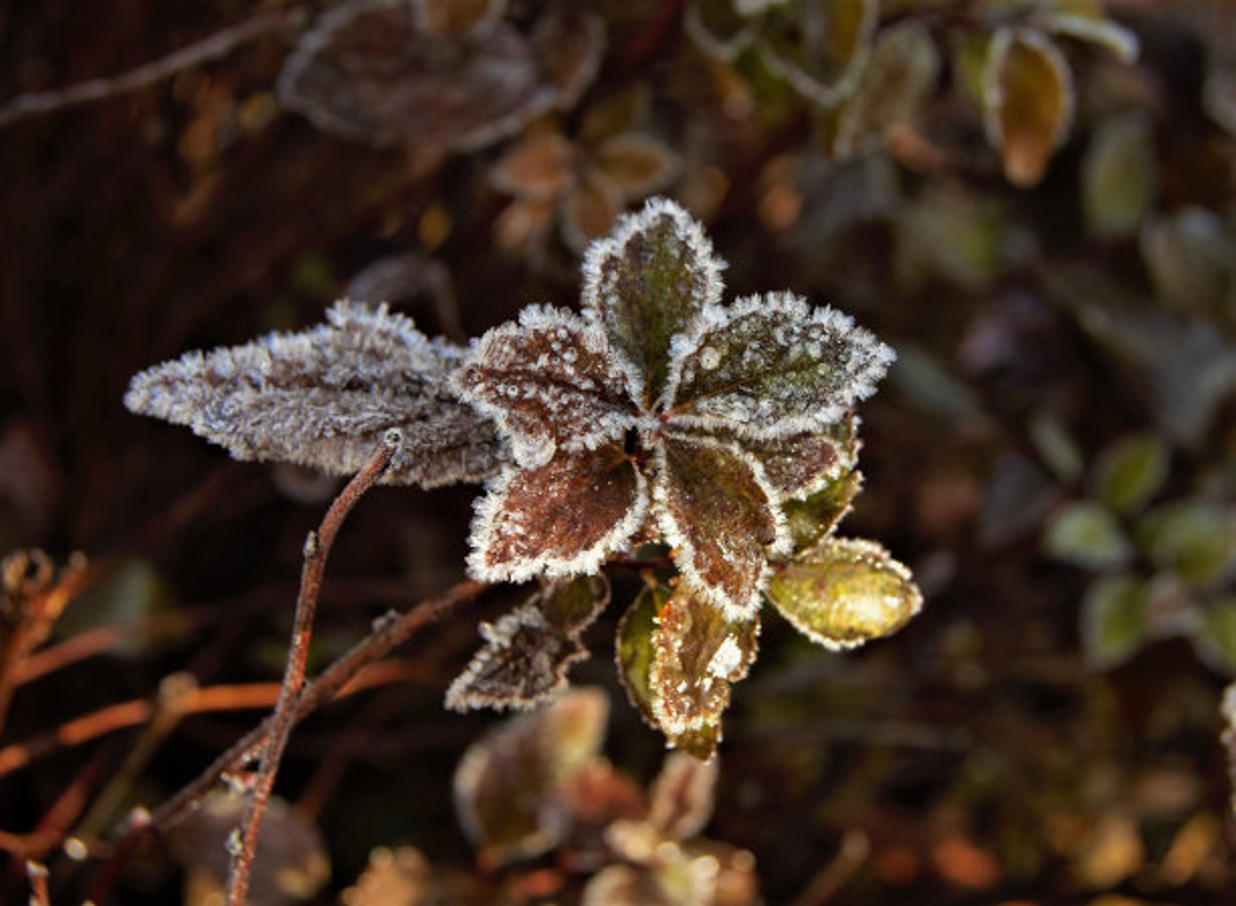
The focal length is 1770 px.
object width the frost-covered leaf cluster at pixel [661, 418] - 2 inches
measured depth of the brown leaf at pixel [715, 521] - 7 inches
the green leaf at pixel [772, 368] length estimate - 1 inch
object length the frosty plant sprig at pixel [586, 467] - 3 inches
